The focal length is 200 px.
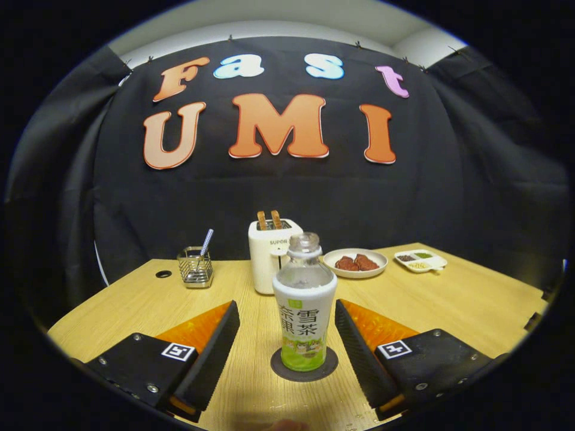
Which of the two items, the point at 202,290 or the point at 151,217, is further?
the point at 151,217

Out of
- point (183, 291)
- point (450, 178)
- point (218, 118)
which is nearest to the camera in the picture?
point (183, 291)

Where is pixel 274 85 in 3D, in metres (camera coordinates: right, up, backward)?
(-0.052, 0.570, -0.592)

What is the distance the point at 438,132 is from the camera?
687 millimetres

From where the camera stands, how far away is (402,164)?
0.676 meters

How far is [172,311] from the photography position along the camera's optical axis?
0.918 ft

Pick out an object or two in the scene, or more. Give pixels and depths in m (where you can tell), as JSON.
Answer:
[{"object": "dark coaster", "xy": [305, 376]}, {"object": "white toaster", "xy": [271, 255], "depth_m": 0.362}, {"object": "wire holder", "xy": [195, 267]}, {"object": "bottle", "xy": [304, 312], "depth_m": 0.130}, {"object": "wooden table", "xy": [438, 299], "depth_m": 0.276}, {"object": "small divided dish", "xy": [420, 260], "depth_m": 0.459}]

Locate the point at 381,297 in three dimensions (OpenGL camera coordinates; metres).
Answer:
(0.190, -0.187, -0.332)

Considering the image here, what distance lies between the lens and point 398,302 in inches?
11.87

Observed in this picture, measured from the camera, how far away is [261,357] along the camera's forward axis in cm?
19.0

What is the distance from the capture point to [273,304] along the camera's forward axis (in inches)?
13.29

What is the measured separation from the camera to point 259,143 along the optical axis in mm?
602

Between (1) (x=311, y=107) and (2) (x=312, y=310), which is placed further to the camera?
(1) (x=311, y=107)

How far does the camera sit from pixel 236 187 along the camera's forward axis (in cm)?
61.3

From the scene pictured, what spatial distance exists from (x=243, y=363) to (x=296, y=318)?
147mm

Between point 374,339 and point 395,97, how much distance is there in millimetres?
1012

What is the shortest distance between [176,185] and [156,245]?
0.271 m

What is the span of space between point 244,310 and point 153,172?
618mm
